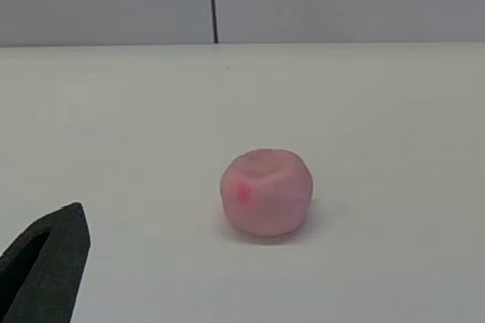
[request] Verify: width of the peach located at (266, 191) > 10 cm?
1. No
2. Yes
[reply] 1
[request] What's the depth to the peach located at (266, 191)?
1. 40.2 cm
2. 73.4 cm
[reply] 1
